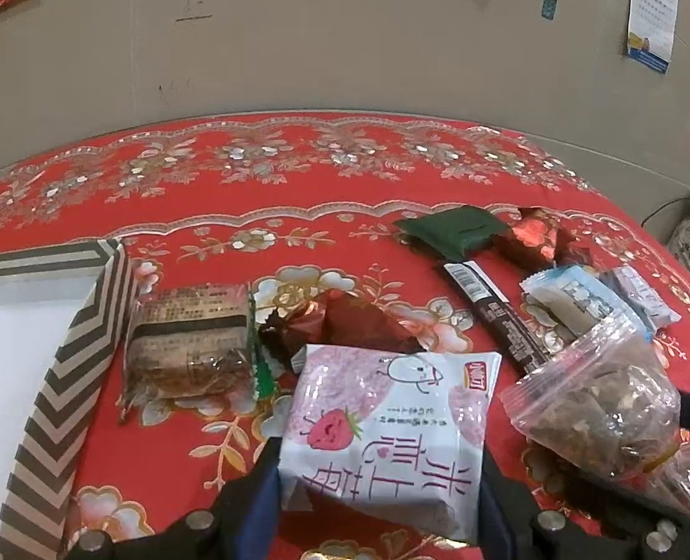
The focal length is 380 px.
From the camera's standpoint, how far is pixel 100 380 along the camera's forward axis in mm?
137

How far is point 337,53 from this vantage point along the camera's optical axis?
501mm

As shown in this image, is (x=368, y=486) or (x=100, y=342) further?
(x=100, y=342)

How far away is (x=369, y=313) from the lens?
0.486ft

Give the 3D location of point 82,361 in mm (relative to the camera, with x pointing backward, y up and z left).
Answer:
(-123, -27, 105)

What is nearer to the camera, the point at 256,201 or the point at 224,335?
the point at 224,335

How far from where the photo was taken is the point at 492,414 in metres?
0.150

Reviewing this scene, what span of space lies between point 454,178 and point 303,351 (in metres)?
0.293

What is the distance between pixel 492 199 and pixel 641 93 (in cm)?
70.1

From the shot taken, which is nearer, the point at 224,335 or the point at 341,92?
the point at 224,335

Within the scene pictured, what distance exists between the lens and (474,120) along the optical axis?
24.08 inches

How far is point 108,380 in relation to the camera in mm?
145

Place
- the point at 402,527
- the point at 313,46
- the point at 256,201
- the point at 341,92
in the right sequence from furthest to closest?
the point at 341,92
the point at 313,46
the point at 256,201
the point at 402,527

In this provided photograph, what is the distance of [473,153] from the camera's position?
447 millimetres

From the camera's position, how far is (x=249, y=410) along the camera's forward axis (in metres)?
0.143

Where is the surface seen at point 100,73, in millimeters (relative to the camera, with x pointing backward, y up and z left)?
(-417, 320, 356)

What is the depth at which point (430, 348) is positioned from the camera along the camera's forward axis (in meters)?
0.178

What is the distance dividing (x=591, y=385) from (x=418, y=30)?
1.877 feet

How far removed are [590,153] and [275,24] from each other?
0.678 m

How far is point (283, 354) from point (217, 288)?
1.69 inches

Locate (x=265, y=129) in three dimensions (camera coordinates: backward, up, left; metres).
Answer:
(-0.439, 0.187, 0.098)

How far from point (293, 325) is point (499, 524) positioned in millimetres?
97

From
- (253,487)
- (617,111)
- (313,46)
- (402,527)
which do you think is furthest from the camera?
(617,111)
